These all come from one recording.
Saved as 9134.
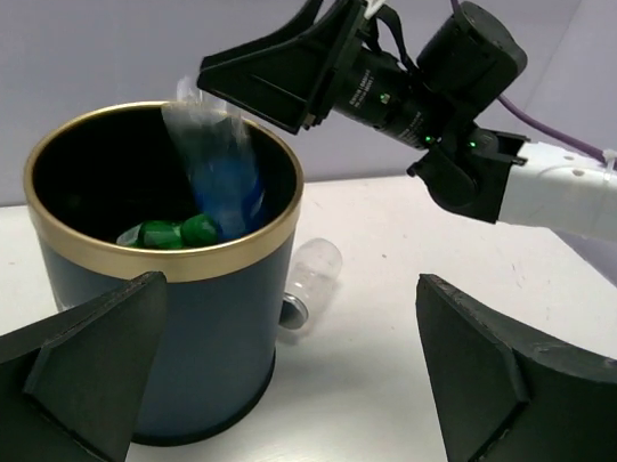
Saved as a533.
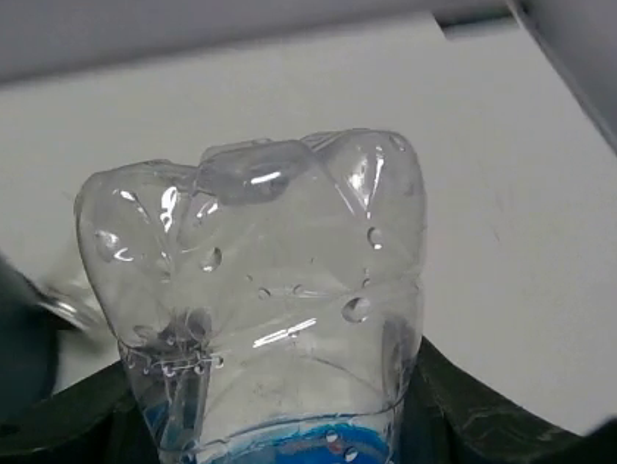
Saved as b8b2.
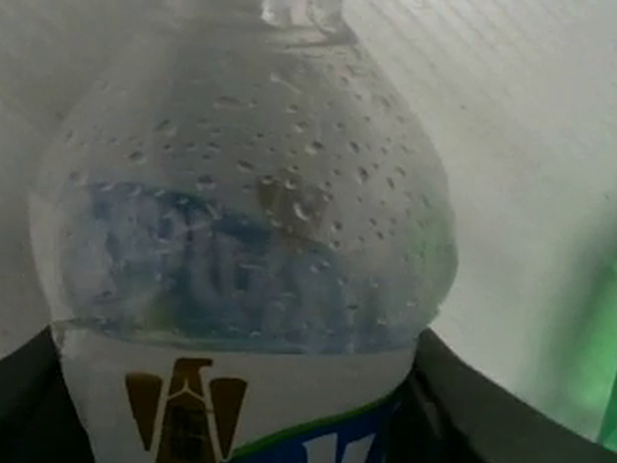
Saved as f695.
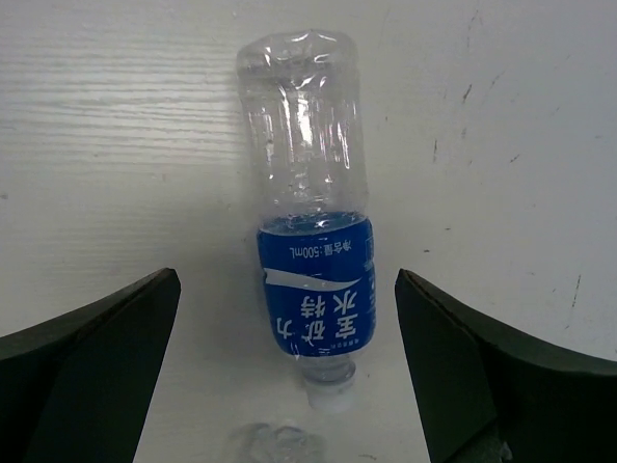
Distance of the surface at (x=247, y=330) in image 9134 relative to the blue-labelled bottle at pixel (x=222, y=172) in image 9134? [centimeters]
approx 14.1 cm
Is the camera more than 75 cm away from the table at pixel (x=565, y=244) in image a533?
no
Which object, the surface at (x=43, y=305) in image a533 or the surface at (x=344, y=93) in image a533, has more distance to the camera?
It's the surface at (x=344, y=93) in image a533.
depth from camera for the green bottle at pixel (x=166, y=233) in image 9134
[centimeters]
Maybe 42.7 cm.
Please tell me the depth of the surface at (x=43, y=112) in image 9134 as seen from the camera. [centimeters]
About 61.0 cm from the camera.
